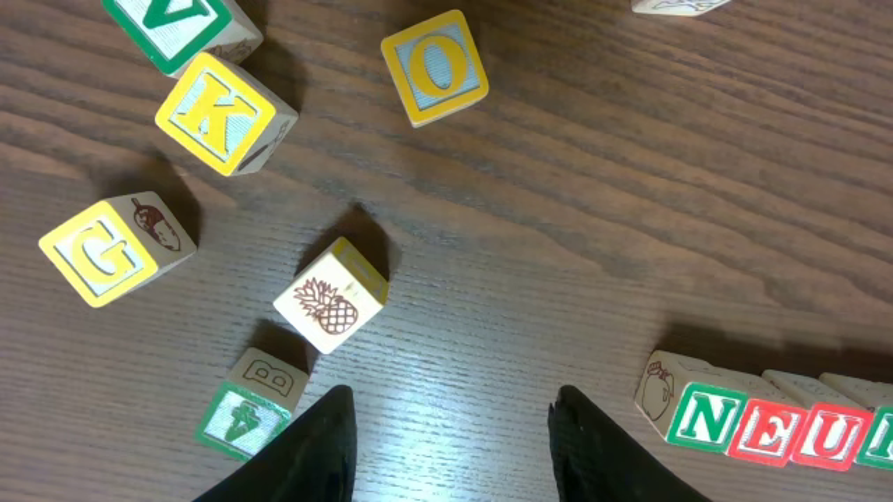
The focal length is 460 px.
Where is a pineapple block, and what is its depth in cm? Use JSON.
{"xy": [332, 299], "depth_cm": 16.7}
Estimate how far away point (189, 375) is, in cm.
20.2
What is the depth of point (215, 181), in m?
0.184
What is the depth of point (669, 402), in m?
0.193
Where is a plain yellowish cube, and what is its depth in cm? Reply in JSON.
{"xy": [433, 57], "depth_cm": 15.1}
